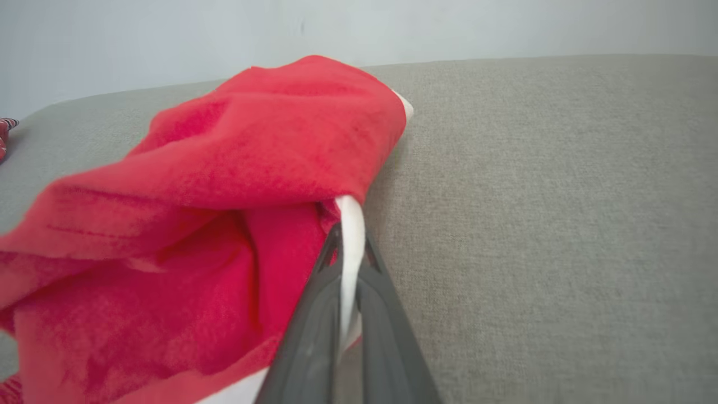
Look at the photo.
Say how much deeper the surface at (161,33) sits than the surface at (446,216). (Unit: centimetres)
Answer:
32.7 centimetres
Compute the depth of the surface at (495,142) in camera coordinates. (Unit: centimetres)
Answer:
18.9 centimetres
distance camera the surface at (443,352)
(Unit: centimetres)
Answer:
11.8 centimetres
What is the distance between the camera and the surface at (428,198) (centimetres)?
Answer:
16.5 centimetres
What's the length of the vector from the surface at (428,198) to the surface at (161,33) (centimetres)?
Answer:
59.0 centimetres
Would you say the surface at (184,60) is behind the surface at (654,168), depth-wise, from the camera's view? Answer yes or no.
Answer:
Yes
